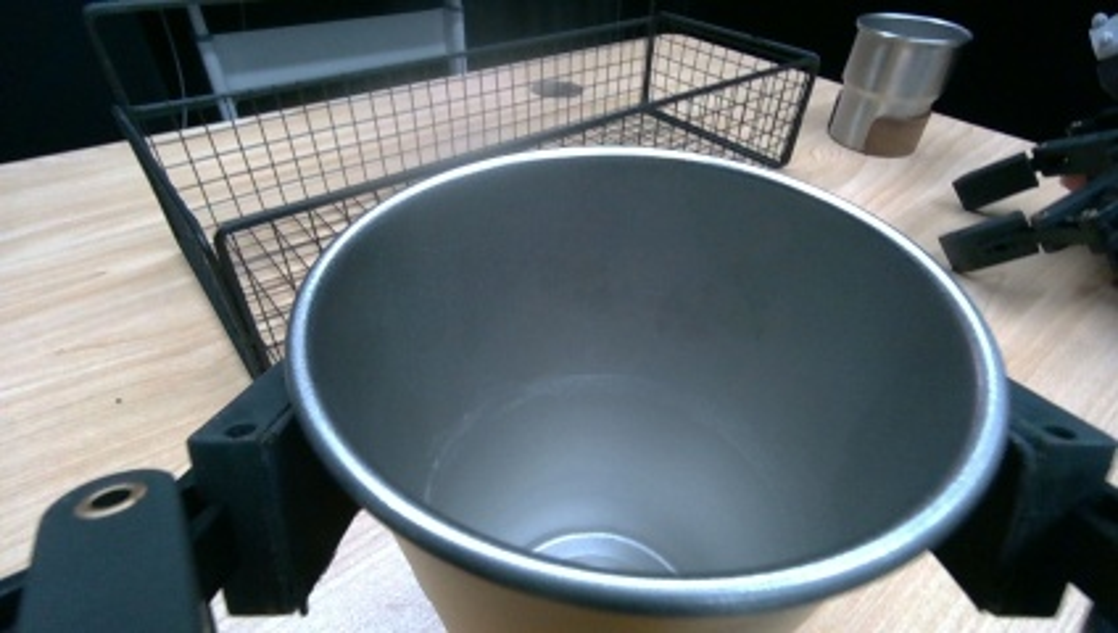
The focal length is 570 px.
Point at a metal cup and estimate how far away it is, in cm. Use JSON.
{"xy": [905, 46], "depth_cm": 39.1}
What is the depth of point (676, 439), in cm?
13.1
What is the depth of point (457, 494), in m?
0.117
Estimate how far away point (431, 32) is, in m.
1.824
